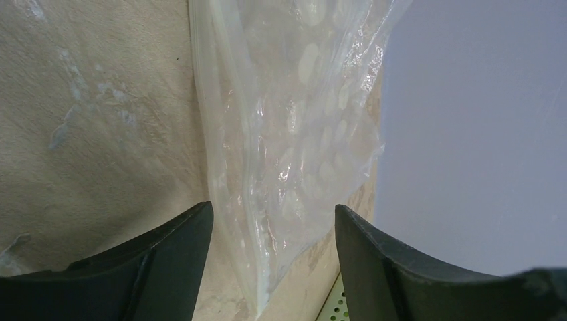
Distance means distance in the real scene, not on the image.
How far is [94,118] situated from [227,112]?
7.7 centimetres

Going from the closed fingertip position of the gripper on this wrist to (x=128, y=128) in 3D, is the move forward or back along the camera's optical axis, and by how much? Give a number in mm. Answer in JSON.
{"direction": "back", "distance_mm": 22}

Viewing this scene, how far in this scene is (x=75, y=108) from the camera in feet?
0.352

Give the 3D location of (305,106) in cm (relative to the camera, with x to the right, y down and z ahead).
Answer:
(1.7, -5.1, 26.8)

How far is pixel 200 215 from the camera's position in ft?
0.415

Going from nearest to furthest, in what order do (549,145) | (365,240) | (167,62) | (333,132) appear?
(365,240) → (167,62) → (333,132) → (549,145)

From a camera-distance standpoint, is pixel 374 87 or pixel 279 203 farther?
pixel 374 87

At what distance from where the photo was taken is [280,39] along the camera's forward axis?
0.210 meters

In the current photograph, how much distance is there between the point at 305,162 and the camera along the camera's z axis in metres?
0.293

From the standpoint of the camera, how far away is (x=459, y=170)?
1.736 feet

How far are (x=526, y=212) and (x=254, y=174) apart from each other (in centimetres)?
54.6

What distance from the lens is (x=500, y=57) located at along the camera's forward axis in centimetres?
40.1

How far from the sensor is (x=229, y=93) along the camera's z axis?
17.7 cm

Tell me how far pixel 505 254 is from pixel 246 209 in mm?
621

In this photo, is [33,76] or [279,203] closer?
[33,76]

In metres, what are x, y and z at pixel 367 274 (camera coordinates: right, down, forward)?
(0.025, 0.035, 0.089)

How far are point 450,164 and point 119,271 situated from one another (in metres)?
0.577

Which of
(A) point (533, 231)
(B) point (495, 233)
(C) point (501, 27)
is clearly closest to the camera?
(C) point (501, 27)

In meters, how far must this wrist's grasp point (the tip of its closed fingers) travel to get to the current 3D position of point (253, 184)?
0.074

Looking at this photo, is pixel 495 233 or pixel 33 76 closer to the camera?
pixel 33 76

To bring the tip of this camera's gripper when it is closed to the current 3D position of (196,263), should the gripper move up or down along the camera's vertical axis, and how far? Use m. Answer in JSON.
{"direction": "down", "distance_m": 0.018}

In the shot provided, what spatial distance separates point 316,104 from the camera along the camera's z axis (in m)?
0.286

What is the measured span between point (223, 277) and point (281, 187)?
88 mm

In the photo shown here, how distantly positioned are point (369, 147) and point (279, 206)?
0.286m

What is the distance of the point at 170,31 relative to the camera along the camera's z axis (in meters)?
0.134

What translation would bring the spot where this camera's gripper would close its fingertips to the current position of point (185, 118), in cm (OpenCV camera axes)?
(-4.6, -4.7, 0.4)

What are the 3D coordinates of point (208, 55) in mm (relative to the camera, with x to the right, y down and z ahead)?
(-43, -58, 156)
